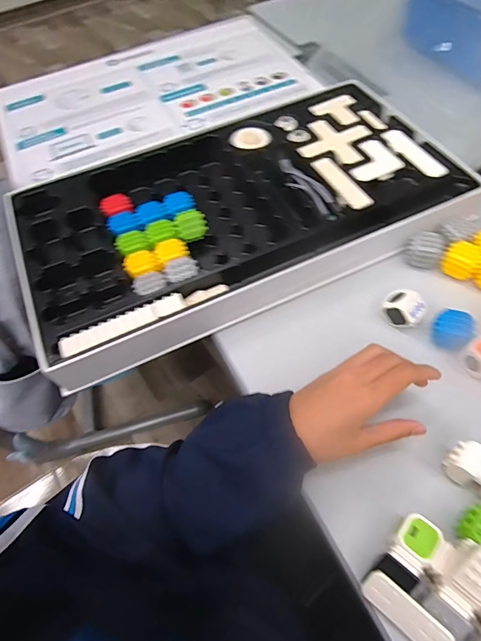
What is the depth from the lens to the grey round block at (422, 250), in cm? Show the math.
Edge pixels: (404, 250), (444, 250)
Actual size across the line of sight: about 4.9 cm
Apparent size = 444 - 404 = 40 px
Focal length: about 390 px
Depth = focal length * actual size / apparent size = 390 * 4.9 / 40 = 47.8 cm
